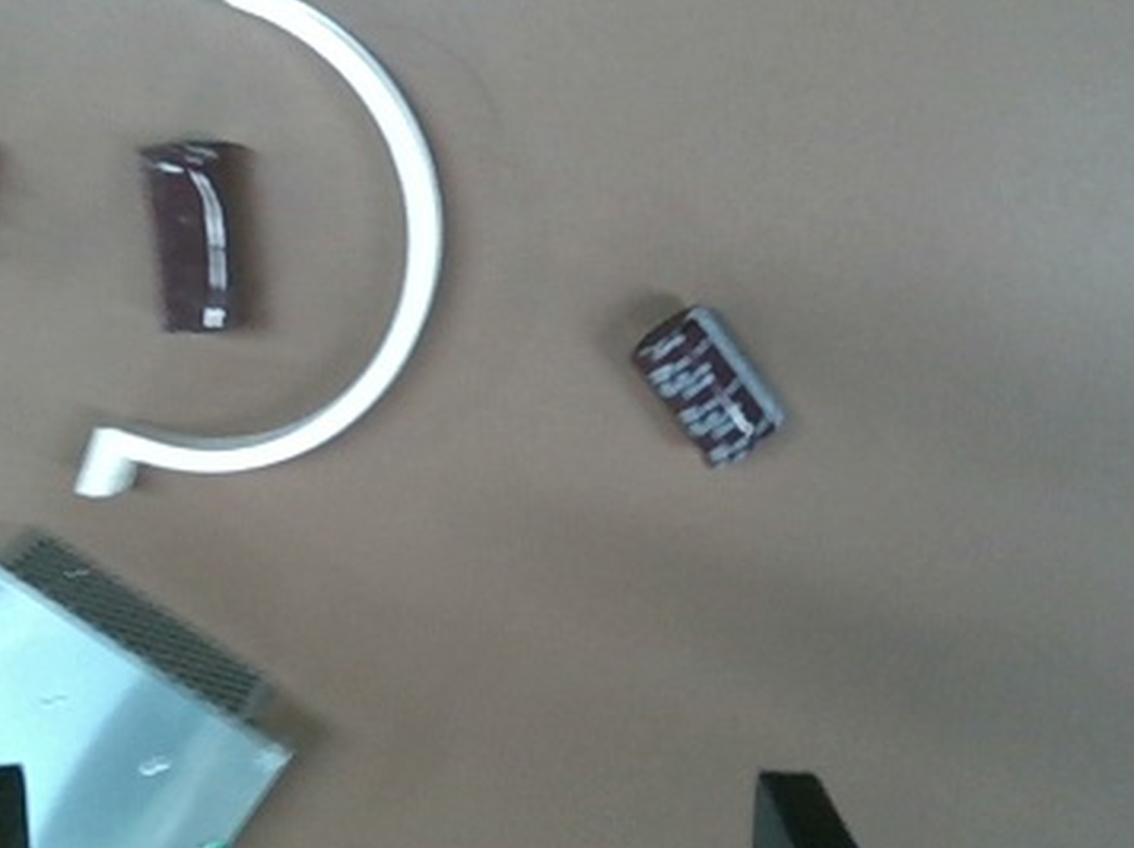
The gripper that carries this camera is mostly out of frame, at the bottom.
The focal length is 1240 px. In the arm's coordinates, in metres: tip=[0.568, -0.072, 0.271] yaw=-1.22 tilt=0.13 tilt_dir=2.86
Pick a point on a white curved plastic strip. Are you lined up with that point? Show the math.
White curved plastic strip: pixel (115, 455)
Going straight down, the gripper lands at: (497, 401)
Offset right in the image ≈ -0.129 m
Offset up in the image ≈ -0.014 m
Image right, in the arm's axes = (cos(yaw), sin(yaw)) = (cos(-1.22), sin(-1.22)) = (0.344, -0.939)
Image up, in the arm's axes = (-sin(yaw), cos(yaw)) = (0.939, 0.344)
Move = offset right × image right + offset up × image up = -0.129 × (0.344, -0.939) + (-0.014) × (0.939, 0.344) = (-0.058, 0.116) m
New position = tip + move = (0.568, -0.072) + (-0.058, 0.116) = (0.510, 0.044) m
Length of the move = √((-0.058)² + 0.116²) = 0.130 m
Lined up (within 0.02 m)? 0.130 ≥ 0.02, so no
